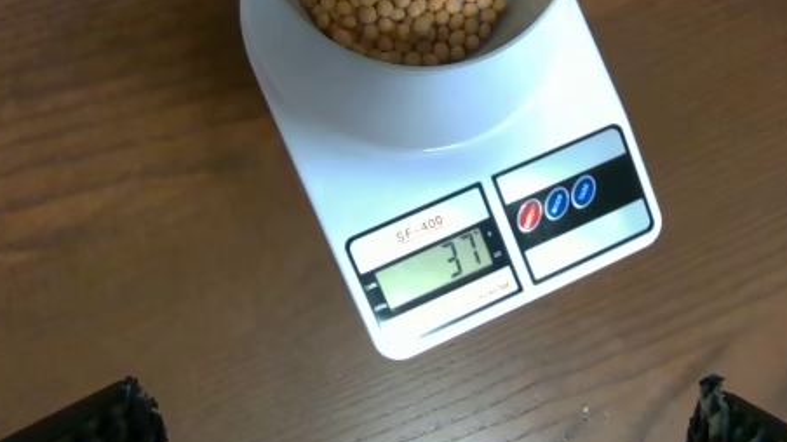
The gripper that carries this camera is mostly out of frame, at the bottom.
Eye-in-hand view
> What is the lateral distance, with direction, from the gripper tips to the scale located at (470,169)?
right 0.020 m
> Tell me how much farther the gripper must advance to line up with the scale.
0.172 m
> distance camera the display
0.259 m
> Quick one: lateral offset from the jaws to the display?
right 0.013 m
